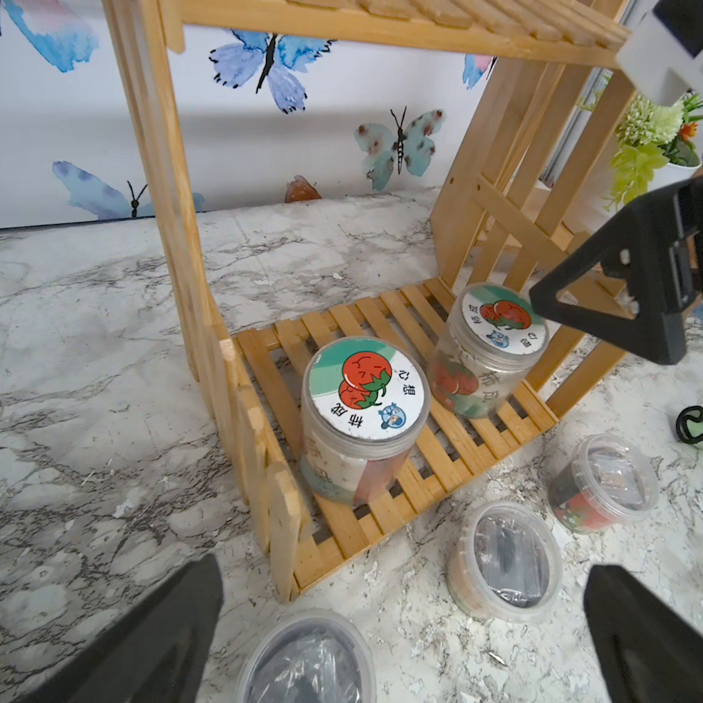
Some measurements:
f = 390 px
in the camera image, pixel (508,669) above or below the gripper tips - Below
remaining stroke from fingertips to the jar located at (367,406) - 14.1 centimeters
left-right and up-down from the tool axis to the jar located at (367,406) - Left by 2.1 centimeters, then down by 4.6 centimeters
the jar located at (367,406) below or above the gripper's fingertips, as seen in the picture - Above
